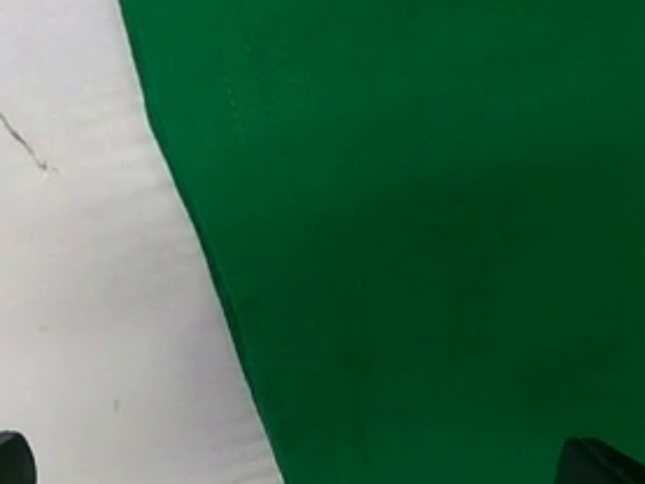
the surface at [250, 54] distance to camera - 18.4 centimetres
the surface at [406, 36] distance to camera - 17.7 centimetres
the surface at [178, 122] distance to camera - 18.9 centimetres
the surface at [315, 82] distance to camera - 18.2 centimetres
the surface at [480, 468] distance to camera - 18.9 centimetres
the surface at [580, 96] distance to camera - 17.3 centimetres
